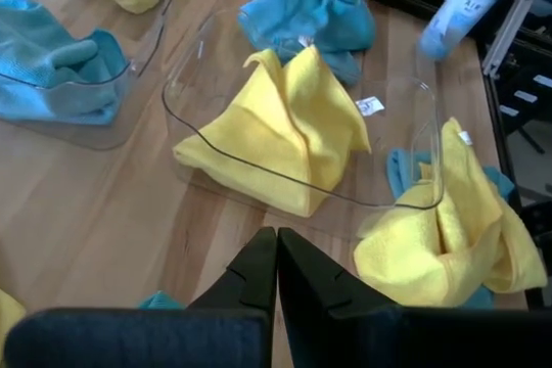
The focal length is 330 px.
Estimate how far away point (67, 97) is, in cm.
31.5
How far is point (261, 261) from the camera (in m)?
0.08
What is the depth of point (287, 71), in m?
0.35
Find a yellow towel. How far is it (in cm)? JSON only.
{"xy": [288, 127], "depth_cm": 34.9}
